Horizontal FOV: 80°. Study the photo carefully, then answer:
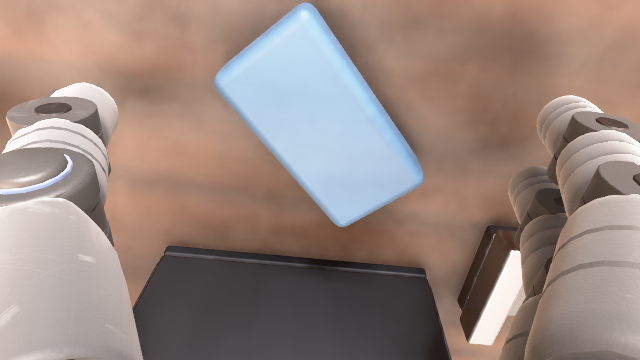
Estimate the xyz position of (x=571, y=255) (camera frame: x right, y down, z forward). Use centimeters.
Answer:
(4.5, 1.4, 7.0)

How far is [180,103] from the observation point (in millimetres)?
177

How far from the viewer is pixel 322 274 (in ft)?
0.695

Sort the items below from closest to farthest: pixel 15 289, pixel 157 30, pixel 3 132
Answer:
pixel 15 289 < pixel 157 30 < pixel 3 132

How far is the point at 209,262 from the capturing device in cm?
21.2

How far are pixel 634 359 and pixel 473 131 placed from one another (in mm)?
144

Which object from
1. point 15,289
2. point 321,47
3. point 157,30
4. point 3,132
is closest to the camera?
point 15,289

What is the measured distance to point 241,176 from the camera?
7.72 inches

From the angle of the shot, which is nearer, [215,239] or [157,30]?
[157,30]

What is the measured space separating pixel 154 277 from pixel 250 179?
0.071 meters

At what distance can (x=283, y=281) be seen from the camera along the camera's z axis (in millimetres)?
205

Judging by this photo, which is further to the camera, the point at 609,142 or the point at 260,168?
the point at 260,168

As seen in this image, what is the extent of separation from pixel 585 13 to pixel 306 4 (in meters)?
0.110

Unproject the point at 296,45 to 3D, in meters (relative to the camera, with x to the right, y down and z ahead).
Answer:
(-0.008, -0.048, 0.138)

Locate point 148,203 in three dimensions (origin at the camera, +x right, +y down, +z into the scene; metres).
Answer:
(-0.092, 0.013, 0.207)

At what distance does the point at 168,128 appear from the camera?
183mm

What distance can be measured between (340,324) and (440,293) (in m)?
0.082

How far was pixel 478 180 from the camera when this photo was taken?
193mm

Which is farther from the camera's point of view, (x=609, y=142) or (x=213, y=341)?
(x=213, y=341)

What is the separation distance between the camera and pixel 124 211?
0.688 ft

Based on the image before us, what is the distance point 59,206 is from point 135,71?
0.108 metres

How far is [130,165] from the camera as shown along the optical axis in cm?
19.4

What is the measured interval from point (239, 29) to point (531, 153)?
0.146 meters
